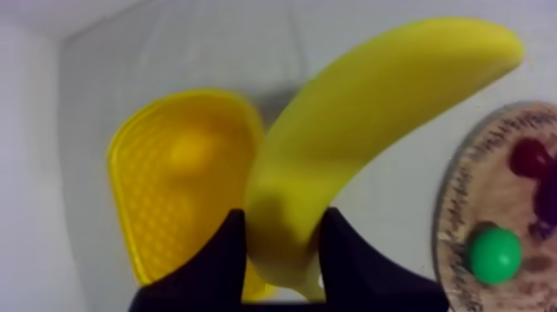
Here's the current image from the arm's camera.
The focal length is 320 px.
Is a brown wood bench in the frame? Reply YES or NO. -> NO
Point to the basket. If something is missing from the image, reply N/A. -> <178, 182>
